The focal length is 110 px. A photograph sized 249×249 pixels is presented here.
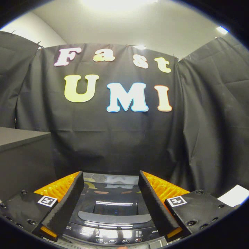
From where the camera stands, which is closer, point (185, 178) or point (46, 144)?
point (46, 144)

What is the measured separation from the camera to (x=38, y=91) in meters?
0.746

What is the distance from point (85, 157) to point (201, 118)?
1058mm

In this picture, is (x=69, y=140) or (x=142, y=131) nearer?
(x=69, y=140)

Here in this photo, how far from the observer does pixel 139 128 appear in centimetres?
94.1

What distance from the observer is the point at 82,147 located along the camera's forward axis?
83.7cm

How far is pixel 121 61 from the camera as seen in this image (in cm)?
97.7

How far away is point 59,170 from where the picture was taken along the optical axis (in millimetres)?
797

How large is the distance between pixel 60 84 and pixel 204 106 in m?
1.291

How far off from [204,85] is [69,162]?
145.1 cm

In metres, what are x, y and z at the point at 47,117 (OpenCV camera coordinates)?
(-0.644, -0.077, 0.800)

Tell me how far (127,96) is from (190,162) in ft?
2.745

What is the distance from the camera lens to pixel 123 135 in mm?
908

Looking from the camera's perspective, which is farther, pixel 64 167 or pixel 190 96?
pixel 190 96

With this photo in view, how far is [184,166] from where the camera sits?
85.9 cm

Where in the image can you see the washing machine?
[114, 221]

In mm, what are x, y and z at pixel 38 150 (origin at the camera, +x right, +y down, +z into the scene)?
(-256, 89, 257)

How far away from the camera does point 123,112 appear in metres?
0.928
